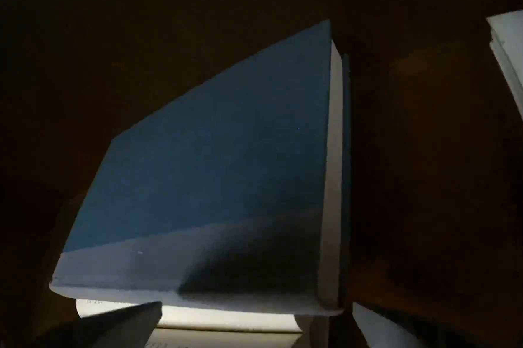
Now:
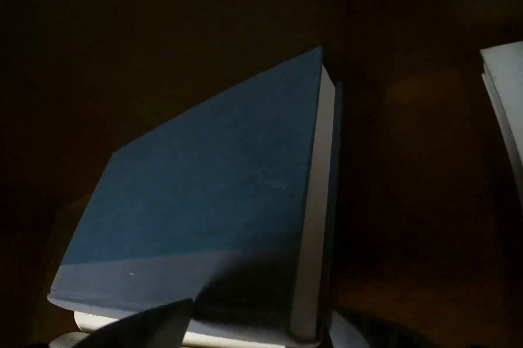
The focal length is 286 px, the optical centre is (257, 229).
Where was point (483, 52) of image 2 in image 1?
[489, 19]
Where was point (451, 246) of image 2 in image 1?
[469, 214]
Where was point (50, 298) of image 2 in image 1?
[52, 286]
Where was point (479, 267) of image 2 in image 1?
[499, 234]
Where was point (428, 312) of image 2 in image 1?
[448, 284]
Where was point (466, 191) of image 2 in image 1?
[482, 158]
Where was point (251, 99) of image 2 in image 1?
[256, 72]
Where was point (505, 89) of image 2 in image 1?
[515, 54]
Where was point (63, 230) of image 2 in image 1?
[65, 223]
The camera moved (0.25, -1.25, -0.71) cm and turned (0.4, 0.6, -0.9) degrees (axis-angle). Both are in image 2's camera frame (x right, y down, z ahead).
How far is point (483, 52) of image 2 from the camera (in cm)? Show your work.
Same point in image 1: (489, 19)
Lens distortion: too large to triangulate
Estimated depth ≈ 12.7 cm
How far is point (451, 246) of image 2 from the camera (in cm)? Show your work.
Same point in image 1: (469, 214)
Lens distortion: too large to triangulate
Estimated depth ≈ 12.8 cm
